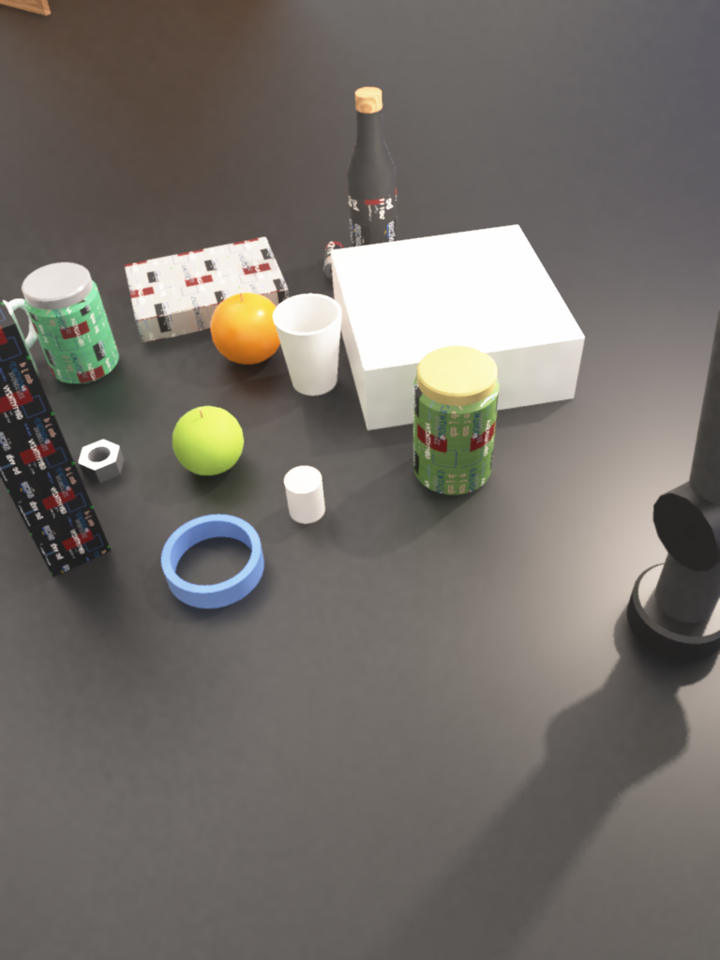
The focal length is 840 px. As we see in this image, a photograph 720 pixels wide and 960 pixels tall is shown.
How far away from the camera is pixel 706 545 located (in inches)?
23.51

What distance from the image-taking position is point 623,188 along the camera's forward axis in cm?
123.9

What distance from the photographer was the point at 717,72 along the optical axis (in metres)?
1.503

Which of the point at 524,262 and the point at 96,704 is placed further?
the point at 524,262

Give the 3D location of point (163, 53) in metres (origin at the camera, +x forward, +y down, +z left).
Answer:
(1.689, -0.855, 0.394)

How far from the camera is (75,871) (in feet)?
1.999

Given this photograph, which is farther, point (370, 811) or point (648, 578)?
point (648, 578)

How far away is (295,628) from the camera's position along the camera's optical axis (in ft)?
2.436

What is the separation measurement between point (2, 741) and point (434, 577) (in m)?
0.390

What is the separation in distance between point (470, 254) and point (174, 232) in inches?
18.42

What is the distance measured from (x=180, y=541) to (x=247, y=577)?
8.4cm

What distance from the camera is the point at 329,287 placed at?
3.611 ft

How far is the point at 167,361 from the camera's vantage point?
101.0 cm

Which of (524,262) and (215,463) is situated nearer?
(215,463)

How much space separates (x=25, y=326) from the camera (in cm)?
107.2

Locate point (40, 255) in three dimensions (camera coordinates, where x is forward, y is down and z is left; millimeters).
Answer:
(1188, -317, 451)

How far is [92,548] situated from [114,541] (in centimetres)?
2.8
